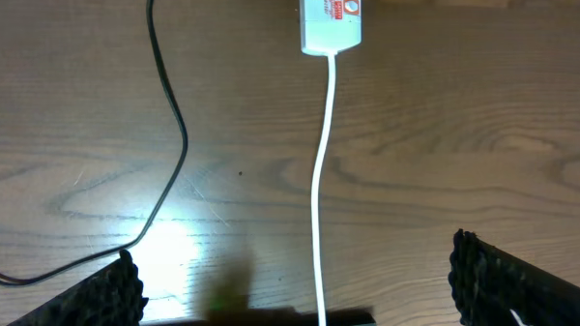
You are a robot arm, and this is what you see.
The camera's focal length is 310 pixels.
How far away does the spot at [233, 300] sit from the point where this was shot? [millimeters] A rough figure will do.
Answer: About 375 mm.
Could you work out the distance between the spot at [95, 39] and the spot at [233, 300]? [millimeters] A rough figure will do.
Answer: approx 325 mm
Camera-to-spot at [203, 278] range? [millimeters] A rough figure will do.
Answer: I'd say 365 mm.
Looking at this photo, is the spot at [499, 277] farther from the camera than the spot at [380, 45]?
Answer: no
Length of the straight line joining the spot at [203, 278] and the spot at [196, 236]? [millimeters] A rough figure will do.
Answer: Around 51 mm, point to point.
